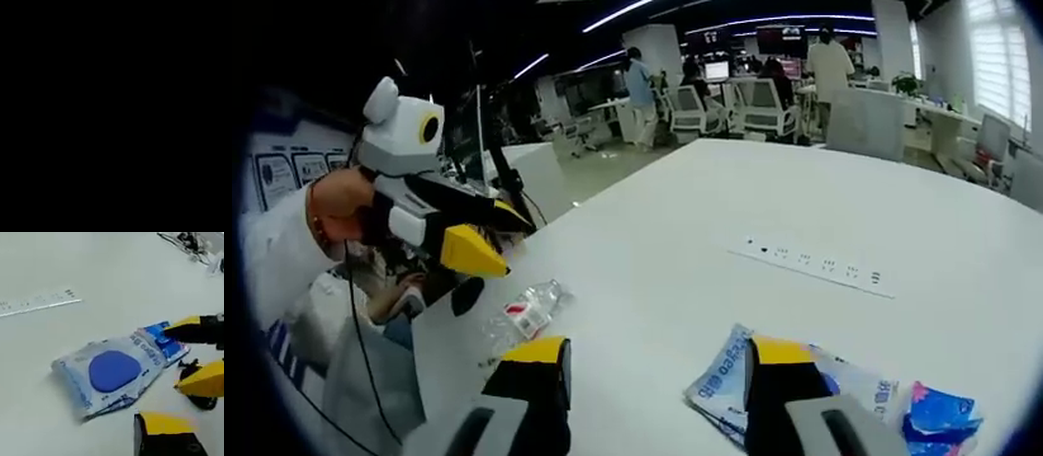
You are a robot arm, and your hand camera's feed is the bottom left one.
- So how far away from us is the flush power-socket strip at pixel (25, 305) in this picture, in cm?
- Close to 45.1 centimetres.
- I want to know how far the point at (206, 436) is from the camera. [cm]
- The depth is 41.0 centimetres.
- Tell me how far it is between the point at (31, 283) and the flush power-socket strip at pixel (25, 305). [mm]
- ~85 millimetres
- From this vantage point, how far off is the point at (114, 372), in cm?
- Estimated at 40.5 centimetres.
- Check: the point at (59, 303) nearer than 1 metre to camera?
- Yes.
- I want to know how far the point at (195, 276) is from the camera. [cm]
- About 104.2 centimetres.
